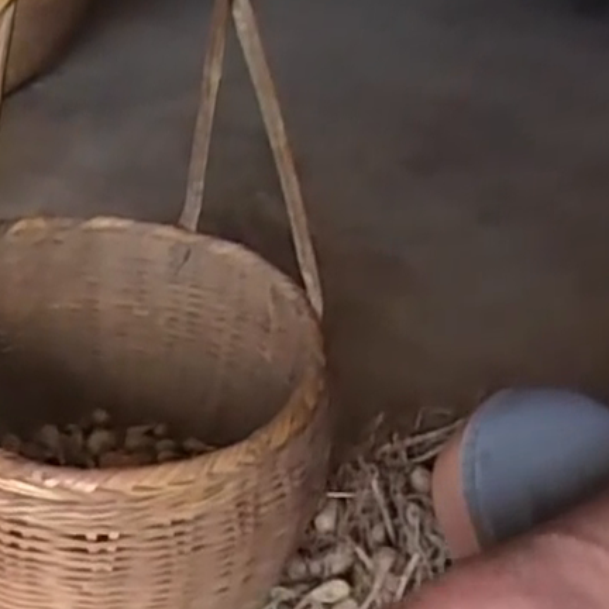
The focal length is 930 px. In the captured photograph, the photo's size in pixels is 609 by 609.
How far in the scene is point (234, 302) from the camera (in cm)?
97.3

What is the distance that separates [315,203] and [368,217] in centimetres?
9.3

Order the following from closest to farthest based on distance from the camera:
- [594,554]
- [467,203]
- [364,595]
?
[594,554] → [364,595] → [467,203]

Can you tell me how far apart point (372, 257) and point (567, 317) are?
31.0 cm

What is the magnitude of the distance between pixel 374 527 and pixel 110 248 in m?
0.380

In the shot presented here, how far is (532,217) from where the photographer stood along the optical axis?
1.642 metres

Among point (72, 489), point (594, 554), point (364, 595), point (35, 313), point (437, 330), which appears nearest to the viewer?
point (594, 554)

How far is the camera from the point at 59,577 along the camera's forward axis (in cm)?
63.9

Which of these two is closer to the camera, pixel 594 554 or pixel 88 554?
pixel 594 554

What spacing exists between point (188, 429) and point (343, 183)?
2.306ft

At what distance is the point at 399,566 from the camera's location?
33.79 inches

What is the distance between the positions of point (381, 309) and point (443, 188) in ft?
1.063

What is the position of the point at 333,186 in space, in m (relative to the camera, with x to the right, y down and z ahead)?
(0.049, -0.202, 1.594)

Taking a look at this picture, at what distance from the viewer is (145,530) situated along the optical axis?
63.8 centimetres

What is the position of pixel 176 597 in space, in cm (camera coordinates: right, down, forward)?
(-9.3, 21.0, 68.3)

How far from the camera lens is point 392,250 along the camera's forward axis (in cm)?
153.8

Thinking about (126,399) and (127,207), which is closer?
(126,399)

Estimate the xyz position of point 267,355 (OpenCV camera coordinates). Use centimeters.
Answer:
(-3.9, 5.2, 96.2)

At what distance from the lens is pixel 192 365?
102.1cm

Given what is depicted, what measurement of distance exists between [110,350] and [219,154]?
0.789 meters

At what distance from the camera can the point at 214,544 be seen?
67.4cm

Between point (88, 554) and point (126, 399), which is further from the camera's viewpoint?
point (126, 399)

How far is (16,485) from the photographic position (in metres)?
0.618
